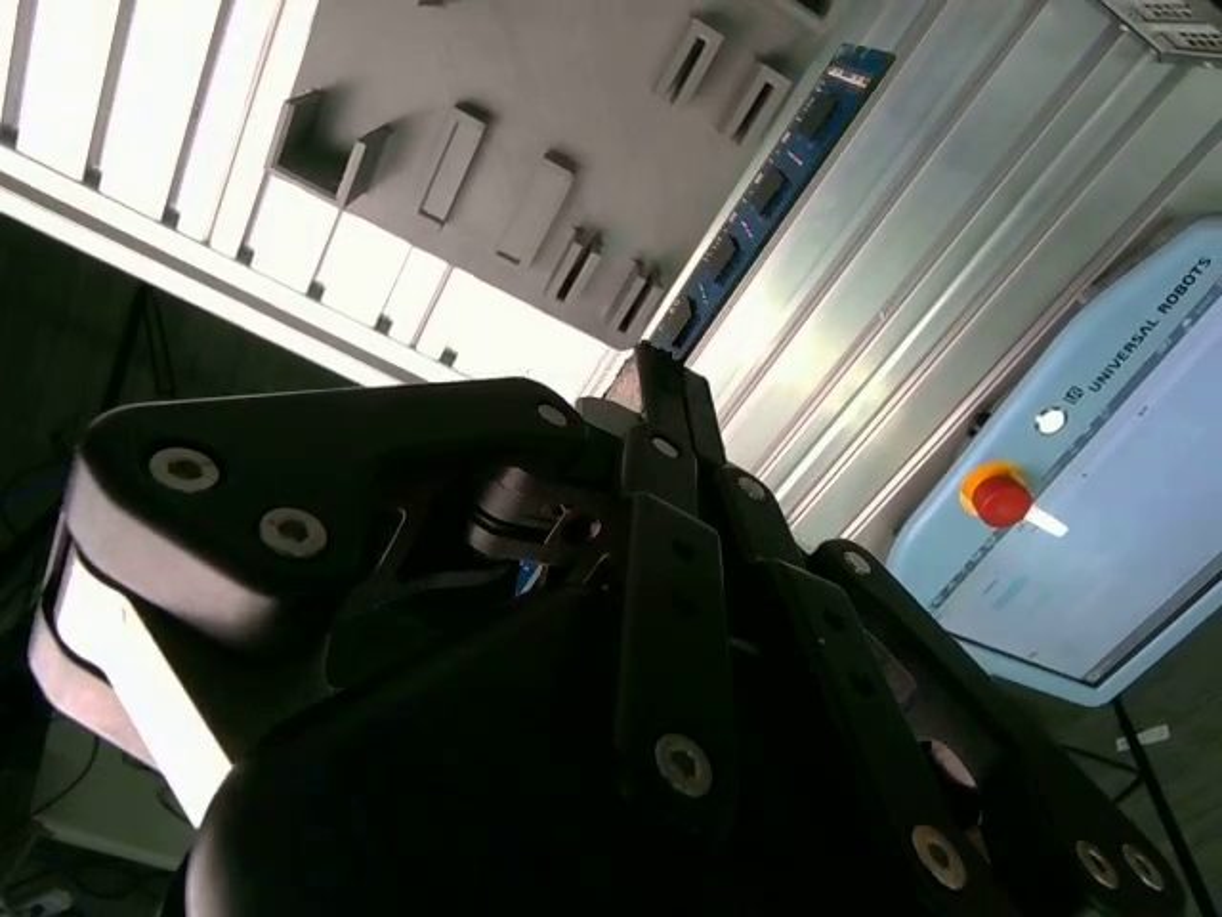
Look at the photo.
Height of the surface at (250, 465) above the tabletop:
33.1 cm
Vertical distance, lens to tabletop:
39.6 cm
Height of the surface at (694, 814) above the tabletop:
35.8 cm
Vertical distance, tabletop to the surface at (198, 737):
35.3 cm
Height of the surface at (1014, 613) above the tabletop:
3.3 cm
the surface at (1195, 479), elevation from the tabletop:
2.6 cm
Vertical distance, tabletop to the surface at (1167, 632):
2.2 cm
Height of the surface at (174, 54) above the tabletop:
0.0 cm
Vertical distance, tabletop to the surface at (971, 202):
0.0 cm
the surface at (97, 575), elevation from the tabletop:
34.0 cm
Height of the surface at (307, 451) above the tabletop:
32.5 cm
